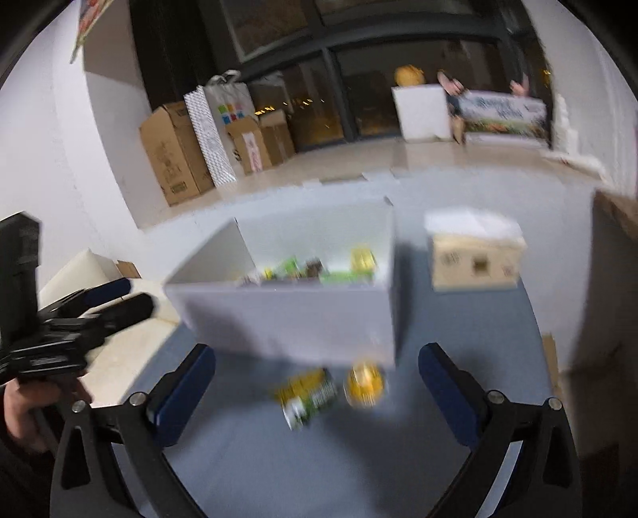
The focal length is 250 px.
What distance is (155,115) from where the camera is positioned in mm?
617

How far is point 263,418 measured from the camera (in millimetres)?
229

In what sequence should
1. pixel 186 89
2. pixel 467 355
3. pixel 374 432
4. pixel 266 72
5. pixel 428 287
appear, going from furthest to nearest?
pixel 186 89 → pixel 266 72 → pixel 428 287 → pixel 467 355 → pixel 374 432

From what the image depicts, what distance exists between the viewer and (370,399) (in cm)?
21.9

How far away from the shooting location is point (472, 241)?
0.252 meters

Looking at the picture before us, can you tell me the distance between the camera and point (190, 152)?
0.726 m

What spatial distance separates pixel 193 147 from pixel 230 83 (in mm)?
322

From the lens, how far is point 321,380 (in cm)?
23.1

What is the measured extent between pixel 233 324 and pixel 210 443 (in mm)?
147

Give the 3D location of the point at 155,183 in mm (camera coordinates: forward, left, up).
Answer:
(820, 670, 389)

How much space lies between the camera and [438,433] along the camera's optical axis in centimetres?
16.8

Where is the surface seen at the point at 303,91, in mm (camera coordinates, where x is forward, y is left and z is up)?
(799, 47, 754)

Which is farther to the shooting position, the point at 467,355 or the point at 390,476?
the point at 467,355

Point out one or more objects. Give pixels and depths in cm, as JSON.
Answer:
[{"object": "white open box", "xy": [287, 315], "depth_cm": 22.8}, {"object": "round yellow snack", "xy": [365, 385], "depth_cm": 21.1}, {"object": "yellow-green snack pack", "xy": [309, 397], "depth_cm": 21.8}]

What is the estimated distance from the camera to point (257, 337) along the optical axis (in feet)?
0.897

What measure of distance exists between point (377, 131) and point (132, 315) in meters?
0.990

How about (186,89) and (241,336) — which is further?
(186,89)

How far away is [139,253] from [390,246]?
3.469ft
